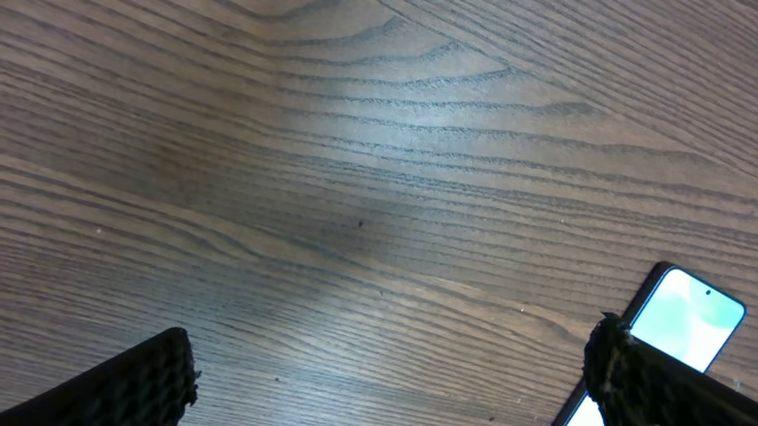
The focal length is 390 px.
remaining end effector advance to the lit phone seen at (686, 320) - 12.0 cm
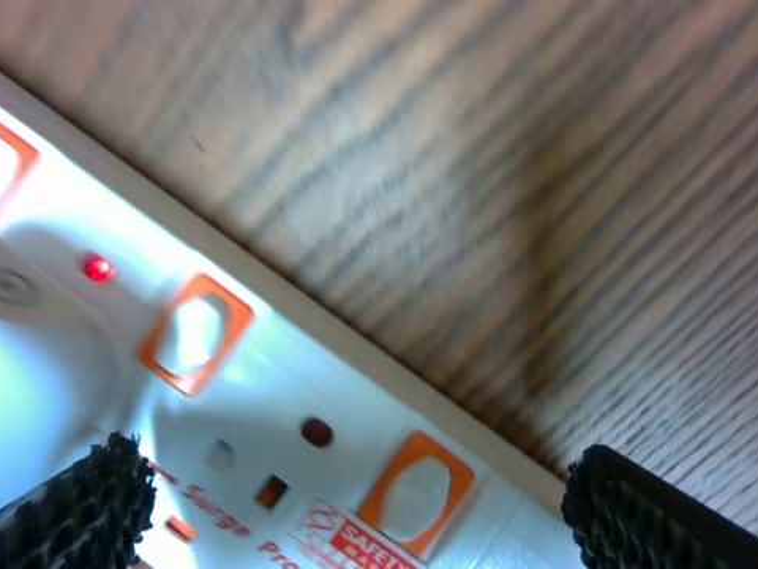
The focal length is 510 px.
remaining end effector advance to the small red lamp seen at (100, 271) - 2.1 cm
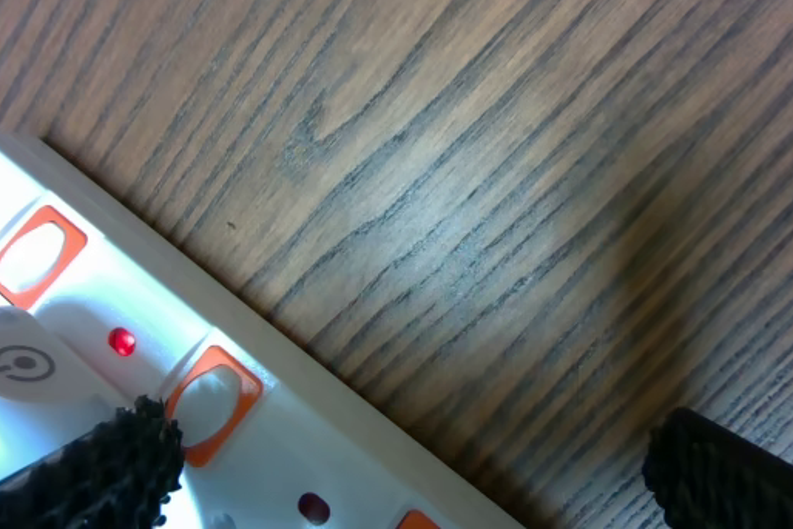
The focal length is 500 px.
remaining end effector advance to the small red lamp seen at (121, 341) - 1.7 cm
